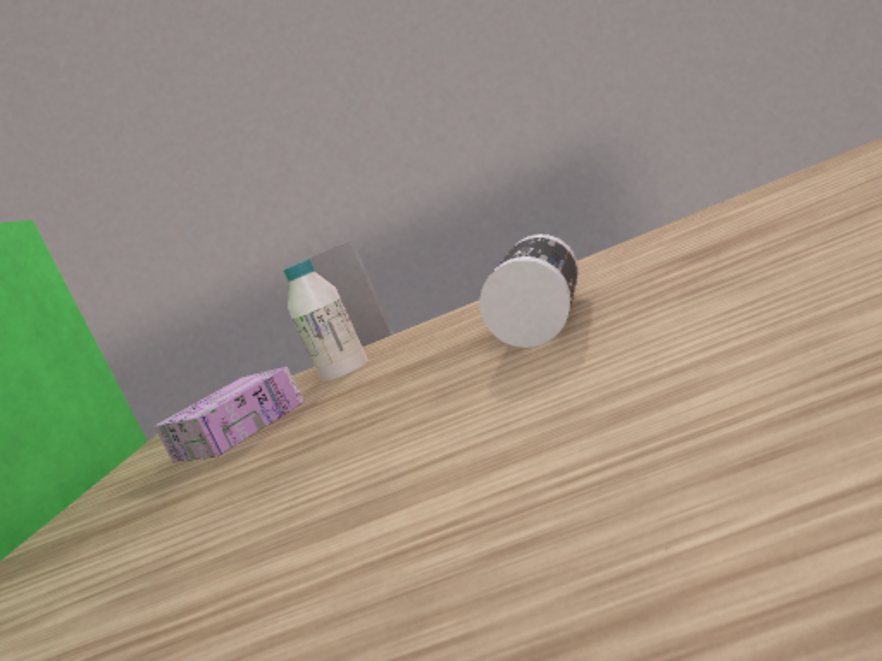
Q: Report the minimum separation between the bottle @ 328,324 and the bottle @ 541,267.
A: 18 centimetres
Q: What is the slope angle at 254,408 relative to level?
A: 90 degrees
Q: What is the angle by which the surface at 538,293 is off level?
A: 90 degrees
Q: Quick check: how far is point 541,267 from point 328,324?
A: 28 centimetres
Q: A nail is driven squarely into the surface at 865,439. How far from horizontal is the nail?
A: 90 degrees
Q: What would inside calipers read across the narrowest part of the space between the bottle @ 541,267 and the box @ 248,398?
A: 21 centimetres
